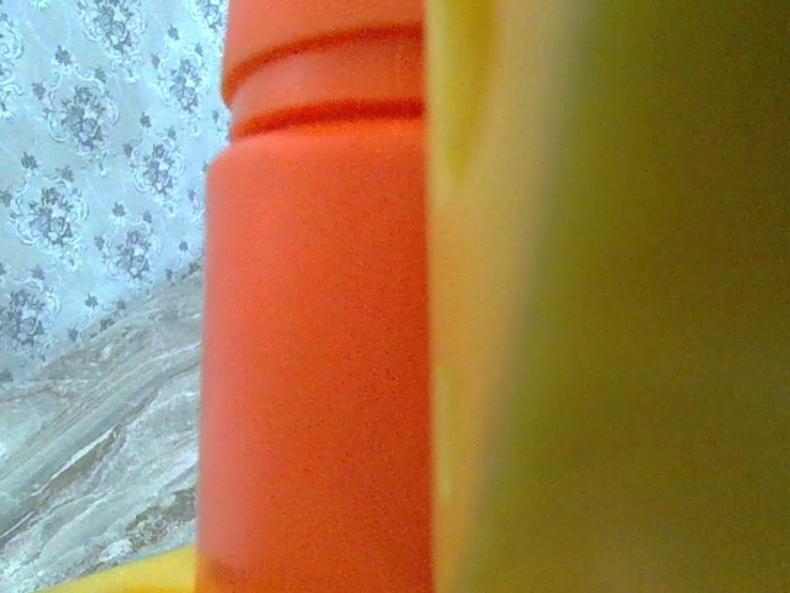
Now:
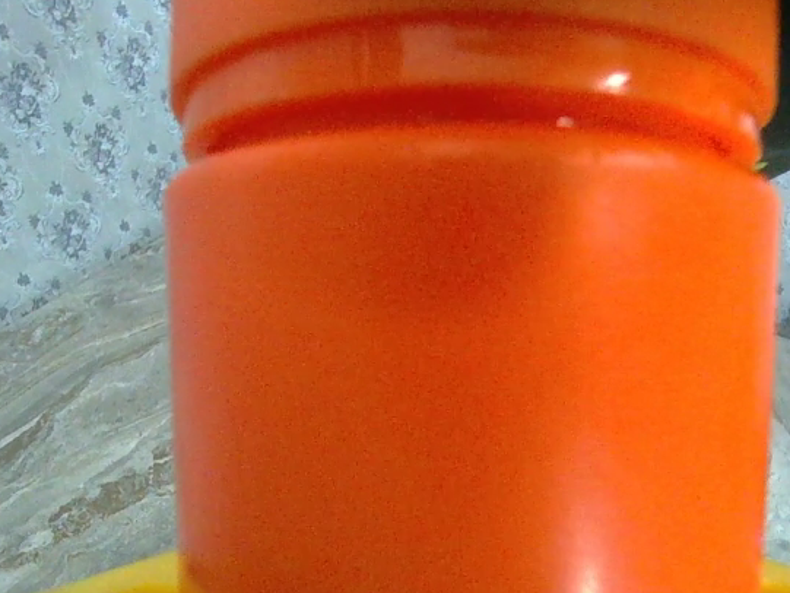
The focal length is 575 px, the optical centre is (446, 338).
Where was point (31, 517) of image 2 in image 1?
[108, 527]
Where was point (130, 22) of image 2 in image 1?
[181, 44]
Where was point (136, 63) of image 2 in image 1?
[188, 84]
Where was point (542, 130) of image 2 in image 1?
out of view
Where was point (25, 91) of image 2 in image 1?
[87, 114]
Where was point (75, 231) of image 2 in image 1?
[137, 252]
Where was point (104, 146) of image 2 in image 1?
[161, 167]
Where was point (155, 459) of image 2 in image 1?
hidden
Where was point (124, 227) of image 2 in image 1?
[183, 246]
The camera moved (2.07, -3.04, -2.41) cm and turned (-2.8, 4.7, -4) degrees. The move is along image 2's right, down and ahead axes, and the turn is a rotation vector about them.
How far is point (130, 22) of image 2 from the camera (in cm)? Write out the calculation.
In image 1: (181, 44)
Lens distortion: small
Corrected for the turn = (181, 44) rotated by (2.8, -4.7, 4) degrees = (137, -27)
Parallax in y = -27 - 22 = -49 px
Pixels from centre = -27 - 338 = -365 px
Depth = (focal length * move down - pixels from centre * move ahead) / parallax = (575 * (-3.04) - (-365) * (-2.41)) / (-49) = (-1748 - 879.65) / (-49) = -2627.65 / (-49) = 53.6 cm
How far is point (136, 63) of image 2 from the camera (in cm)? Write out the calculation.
In image 1: (188, 84)
Lens distortion: small
Corrected for the turn = (188, 84) rotated by (2.8, -4.7, 4) degrees = (143, 18)
Parallax in y = 18 - 63 = -45 px
Pixels from centre = 18 - 338 = -320 px
Depth = (focal length * move down - pixels from centre * move ahead) / parallax = (575 * (-3.04) - (-320) * (-2.41)) / (-45) = (-1748 - 771.2) / (-45) = -2519.2 / (-45) = 56.0 cm
